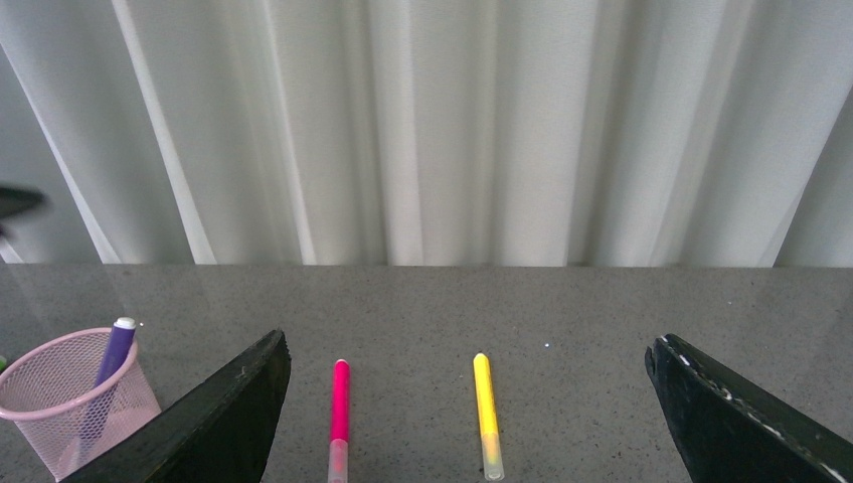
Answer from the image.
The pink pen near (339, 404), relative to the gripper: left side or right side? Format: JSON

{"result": "left"}

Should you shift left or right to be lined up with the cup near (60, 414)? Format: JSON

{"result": "left"}

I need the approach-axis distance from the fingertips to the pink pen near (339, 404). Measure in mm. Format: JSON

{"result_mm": 163}

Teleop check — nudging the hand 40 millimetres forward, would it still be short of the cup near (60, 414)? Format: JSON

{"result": true}

